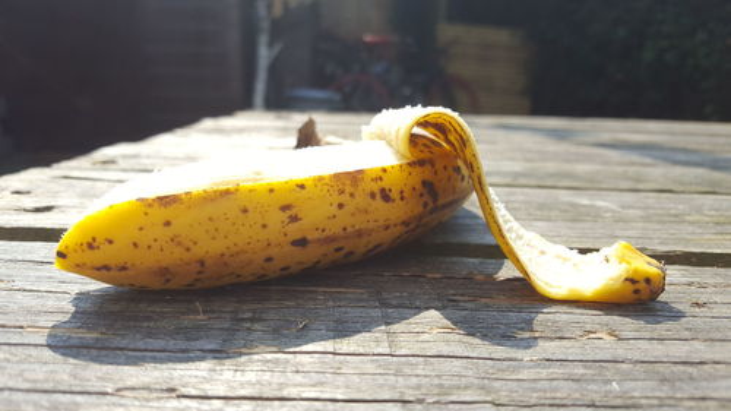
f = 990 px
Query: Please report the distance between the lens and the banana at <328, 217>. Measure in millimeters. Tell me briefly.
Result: The estimated depth of the banana at <328, 217> from the camera is 373 mm.
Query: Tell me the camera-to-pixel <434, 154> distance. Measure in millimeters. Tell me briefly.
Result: The estimated depth of pixel <434, 154> from the camera is 415 mm.
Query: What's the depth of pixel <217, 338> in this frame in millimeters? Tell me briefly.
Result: Pixel <217, 338> has a depth from the camera of 327 mm.
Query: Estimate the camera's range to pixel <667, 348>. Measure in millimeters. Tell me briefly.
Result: The z-distance from the camera to pixel <667, 348> is 328 mm.
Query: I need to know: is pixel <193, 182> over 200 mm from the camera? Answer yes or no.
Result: yes
